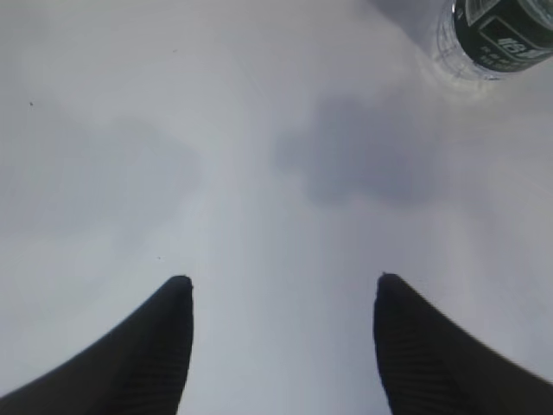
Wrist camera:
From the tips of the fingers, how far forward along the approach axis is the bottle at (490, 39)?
126 millimeters.

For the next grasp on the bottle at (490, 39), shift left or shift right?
That's right.

